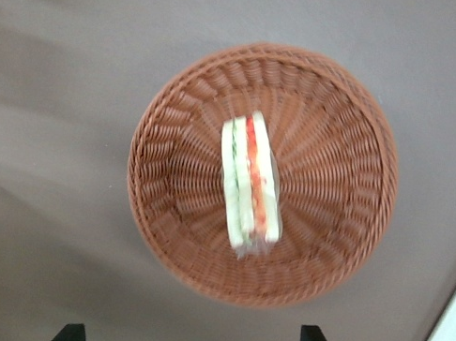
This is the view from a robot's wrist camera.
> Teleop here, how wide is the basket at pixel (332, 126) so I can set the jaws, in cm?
28.8
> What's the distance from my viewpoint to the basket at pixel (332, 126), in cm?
41.2
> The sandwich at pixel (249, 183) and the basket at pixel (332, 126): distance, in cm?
13.5
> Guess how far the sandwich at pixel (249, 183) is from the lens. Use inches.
13.9
